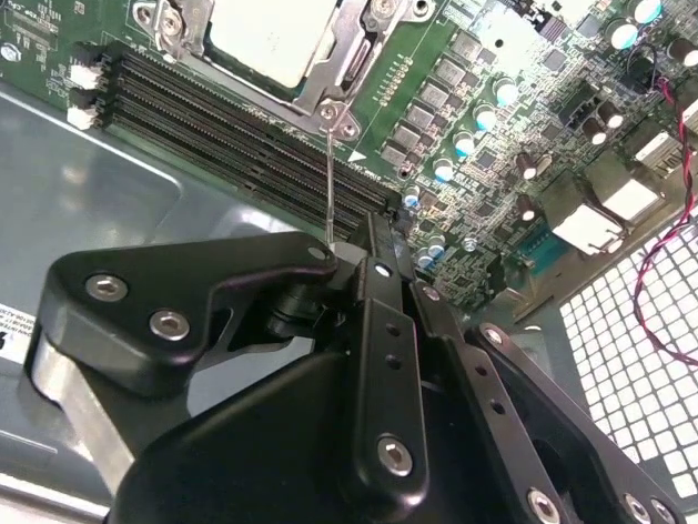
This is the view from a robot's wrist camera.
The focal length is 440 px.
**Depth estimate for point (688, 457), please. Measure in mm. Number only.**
125

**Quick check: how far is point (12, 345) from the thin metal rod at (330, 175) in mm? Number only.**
138

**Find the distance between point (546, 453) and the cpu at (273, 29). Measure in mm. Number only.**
165

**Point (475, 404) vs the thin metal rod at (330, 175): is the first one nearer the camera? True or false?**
True.

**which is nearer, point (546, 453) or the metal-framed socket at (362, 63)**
point (546, 453)

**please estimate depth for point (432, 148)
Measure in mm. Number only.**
197

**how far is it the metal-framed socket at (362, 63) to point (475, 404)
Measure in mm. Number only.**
141

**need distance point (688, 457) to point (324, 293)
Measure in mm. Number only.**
115

